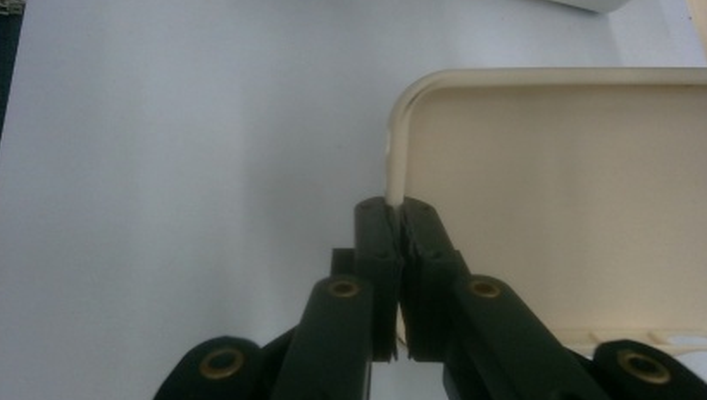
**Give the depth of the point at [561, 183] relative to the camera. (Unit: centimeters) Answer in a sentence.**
The camera is 14.7cm from the point at [561, 183].

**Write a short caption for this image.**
A black gripper pinches the rim of a cream, tray-like object above a white surface.

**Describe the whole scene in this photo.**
A dark two-fingered gripper reaches in from the bottom of the view, its jaws closed around the left edge of a shallow cream-coloured object with a raised rim and a rounded corner. The object rests over a plain white surface that fills most of the left side. Small parts of other things show at the top corners.

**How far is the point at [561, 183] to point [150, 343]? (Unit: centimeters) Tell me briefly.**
Around 17.5cm.

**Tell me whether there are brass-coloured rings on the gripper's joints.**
Yes, brass-coloured rings are visible on the gripper's joints.

